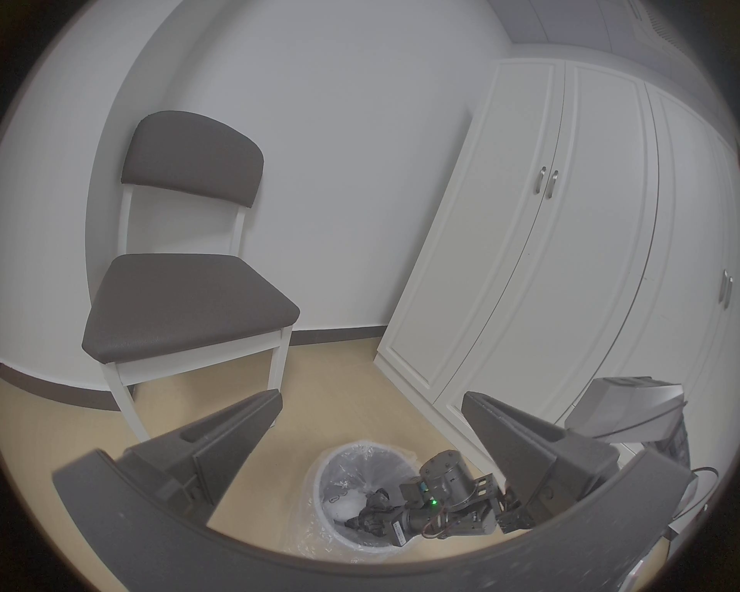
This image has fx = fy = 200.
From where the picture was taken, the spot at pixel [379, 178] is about 793 mm away.
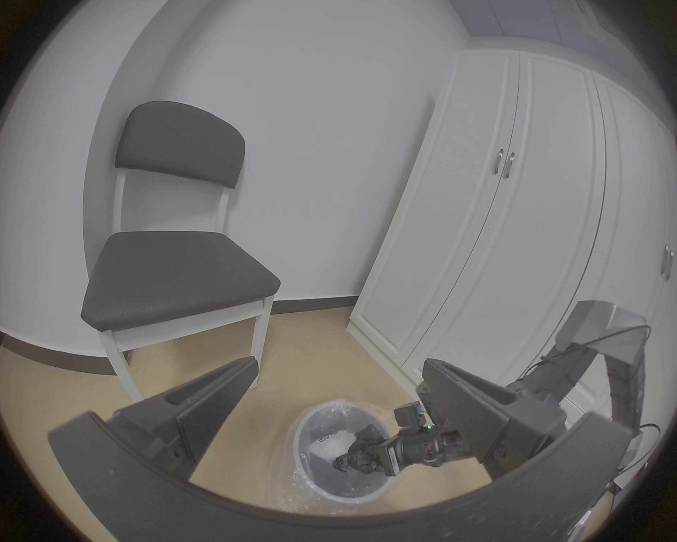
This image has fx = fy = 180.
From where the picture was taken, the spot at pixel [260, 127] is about 510 mm away.
